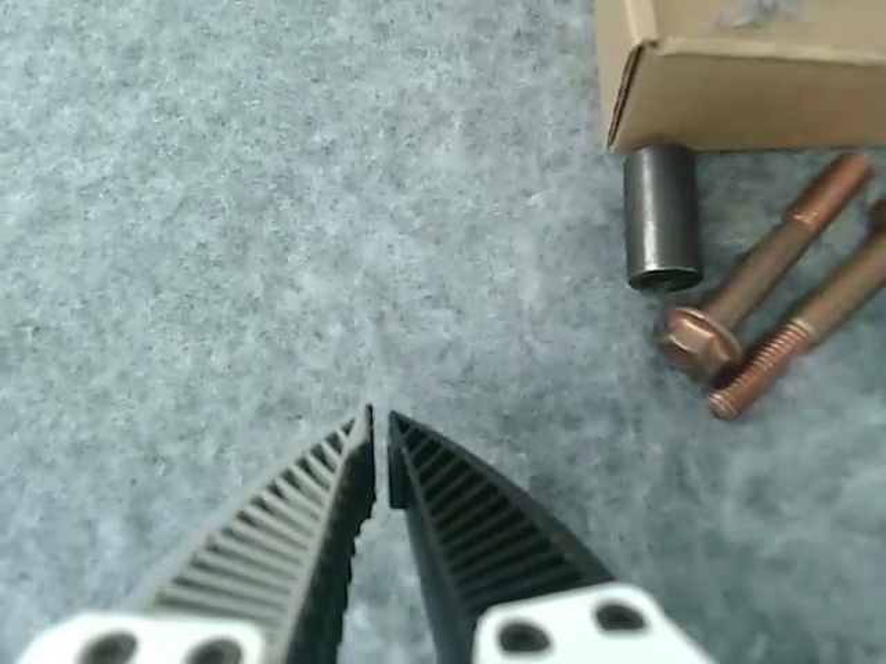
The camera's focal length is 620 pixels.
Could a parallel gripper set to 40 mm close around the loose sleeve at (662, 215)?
Yes.
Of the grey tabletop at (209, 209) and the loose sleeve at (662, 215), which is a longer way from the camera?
The grey tabletop.
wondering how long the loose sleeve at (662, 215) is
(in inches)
About 1.4 in.
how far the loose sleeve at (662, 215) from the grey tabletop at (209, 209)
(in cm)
About 12.4 cm.
